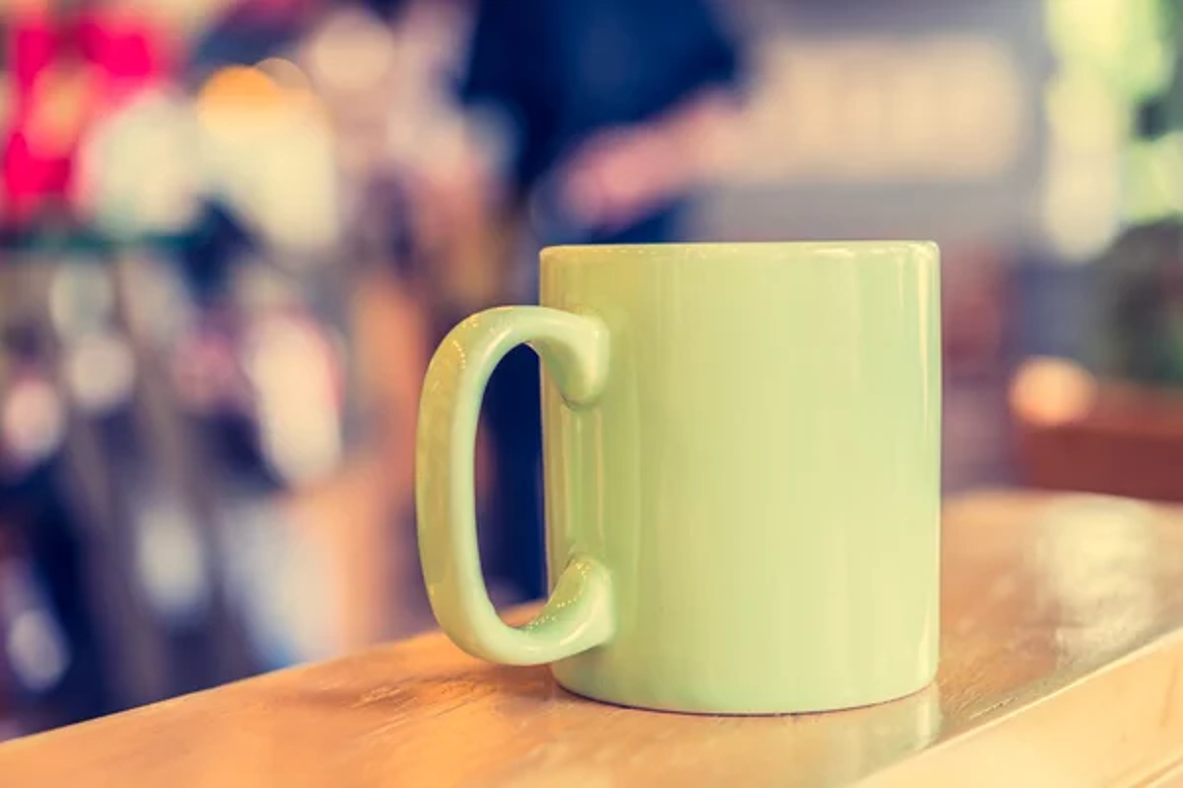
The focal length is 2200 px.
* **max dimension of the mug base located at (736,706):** 7.6 cm
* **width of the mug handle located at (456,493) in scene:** 4.0 cm
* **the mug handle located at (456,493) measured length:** 7.1 cm
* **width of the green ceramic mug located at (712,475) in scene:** 9.7 cm
